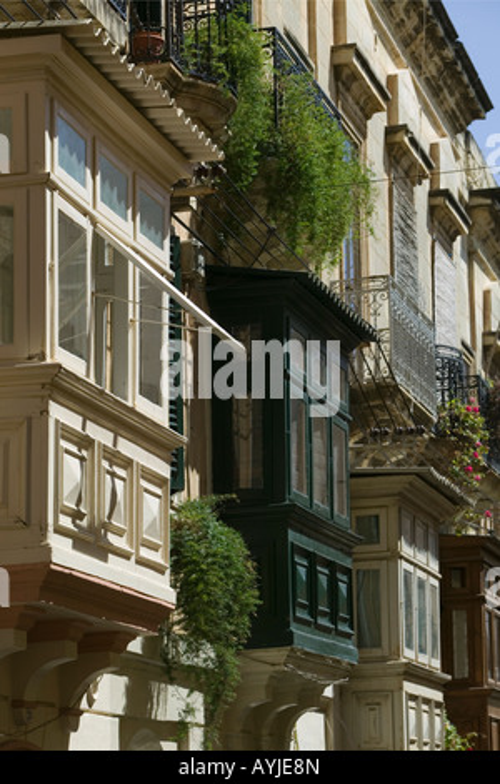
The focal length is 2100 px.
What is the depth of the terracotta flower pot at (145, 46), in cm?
2068.8
